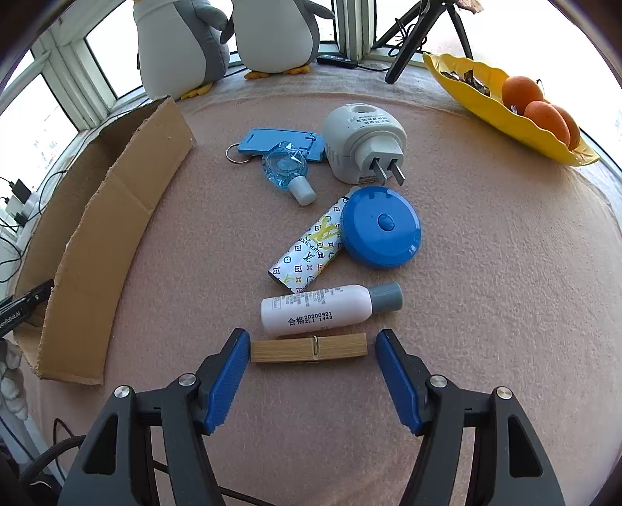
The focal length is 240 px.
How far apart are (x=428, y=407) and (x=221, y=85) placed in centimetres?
45.1

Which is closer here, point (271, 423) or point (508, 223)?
point (271, 423)

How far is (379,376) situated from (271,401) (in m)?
0.058

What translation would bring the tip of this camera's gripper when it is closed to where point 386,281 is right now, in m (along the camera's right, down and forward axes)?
(0.041, -0.030, 0.002)

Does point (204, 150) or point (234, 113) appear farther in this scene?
point (234, 113)

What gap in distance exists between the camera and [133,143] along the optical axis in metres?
0.123

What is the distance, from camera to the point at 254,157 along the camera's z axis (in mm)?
185

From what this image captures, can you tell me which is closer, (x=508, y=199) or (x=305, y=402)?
(x=305, y=402)

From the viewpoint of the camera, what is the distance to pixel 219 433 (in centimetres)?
10.5

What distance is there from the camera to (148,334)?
0.432ft

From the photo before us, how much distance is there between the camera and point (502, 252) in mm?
129

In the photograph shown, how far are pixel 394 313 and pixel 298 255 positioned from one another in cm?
6.2

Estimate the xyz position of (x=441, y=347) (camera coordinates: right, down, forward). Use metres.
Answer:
(0.071, 0.042, 0.113)

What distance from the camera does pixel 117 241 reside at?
0.132m

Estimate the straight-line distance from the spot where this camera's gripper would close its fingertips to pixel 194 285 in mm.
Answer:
84

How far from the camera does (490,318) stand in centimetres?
11.4

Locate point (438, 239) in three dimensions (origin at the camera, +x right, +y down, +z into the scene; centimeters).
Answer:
(8.1, -2.0, 13.8)

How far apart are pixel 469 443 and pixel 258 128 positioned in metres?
0.290

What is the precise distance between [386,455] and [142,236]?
0.768 feet

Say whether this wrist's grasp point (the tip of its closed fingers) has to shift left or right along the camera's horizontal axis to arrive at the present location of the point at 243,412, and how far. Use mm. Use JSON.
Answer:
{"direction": "left", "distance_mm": 39}

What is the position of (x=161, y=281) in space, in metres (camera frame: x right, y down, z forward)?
(-0.107, 0.008, 0.146)

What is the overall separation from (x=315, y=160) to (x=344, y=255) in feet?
0.276

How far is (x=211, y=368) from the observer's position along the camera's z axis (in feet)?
0.255

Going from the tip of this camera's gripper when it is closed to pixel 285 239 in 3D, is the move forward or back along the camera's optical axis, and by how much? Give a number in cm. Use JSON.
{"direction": "forward", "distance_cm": 2.0}

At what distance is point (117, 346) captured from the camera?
0.129 meters

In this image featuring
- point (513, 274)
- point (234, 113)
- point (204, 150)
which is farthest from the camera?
point (234, 113)

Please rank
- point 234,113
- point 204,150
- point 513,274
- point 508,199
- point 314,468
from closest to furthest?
point 314,468, point 513,274, point 508,199, point 204,150, point 234,113
